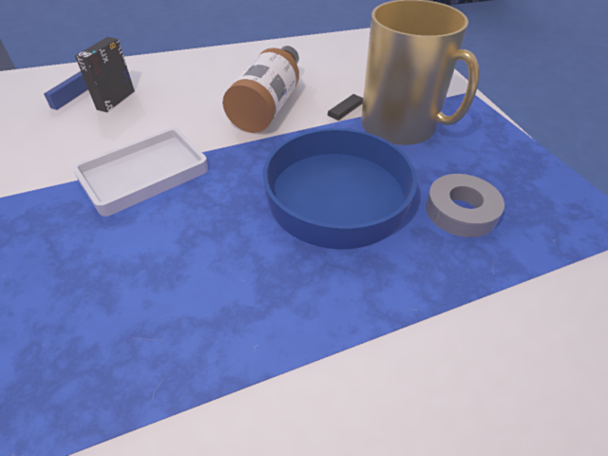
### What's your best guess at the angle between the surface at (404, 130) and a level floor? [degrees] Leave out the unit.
88

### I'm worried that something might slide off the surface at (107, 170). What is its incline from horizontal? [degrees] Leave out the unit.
0

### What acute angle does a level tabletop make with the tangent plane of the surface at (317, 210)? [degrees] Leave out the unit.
0

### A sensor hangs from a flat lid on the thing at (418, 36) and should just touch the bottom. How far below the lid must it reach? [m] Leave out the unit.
0.120

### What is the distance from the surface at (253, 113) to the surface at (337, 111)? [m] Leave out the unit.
0.110

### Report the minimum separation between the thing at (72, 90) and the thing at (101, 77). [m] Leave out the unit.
0.045

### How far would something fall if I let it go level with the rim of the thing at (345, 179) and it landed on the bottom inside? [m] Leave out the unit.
0.029

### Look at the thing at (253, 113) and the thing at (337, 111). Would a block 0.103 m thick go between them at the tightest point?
No

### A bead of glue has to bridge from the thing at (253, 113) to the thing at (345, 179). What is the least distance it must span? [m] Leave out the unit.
0.051

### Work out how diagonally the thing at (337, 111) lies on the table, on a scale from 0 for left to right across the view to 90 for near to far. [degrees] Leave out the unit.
50

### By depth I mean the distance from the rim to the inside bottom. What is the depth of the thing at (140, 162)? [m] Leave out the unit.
0.010

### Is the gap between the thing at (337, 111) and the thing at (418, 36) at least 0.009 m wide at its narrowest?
Yes

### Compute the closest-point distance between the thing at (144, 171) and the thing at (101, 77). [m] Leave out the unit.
0.103

